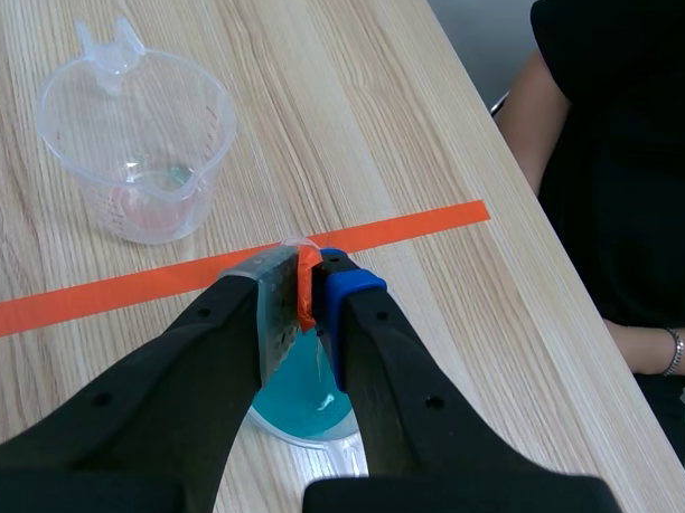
Question: ok so point (373,322) and point (471,187), which one is further away from the camera in this shot
Tell me briefly.
Answer: Point (471,187), by depth.

Question: ok so point (215,345) and point (359,15), which one is further away from the camera in this shot
Tell me briefly.
Answer: Point (359,15), by depth.

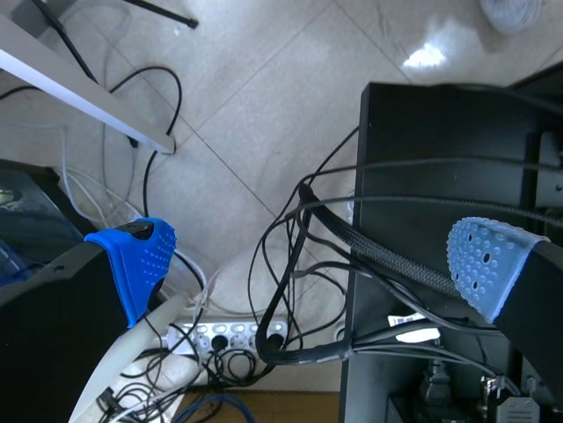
Question: ok so point (316,52) and point (271,314), which one is further away from the camera in this shot
Tell me briefly.
Answer: Point (316,52), by depth.

Question: ok so point (457,392) and point (360,55), which one is further away from the camera in this shot
Tell me briefly.
Answer: Point (360,55), by depth.

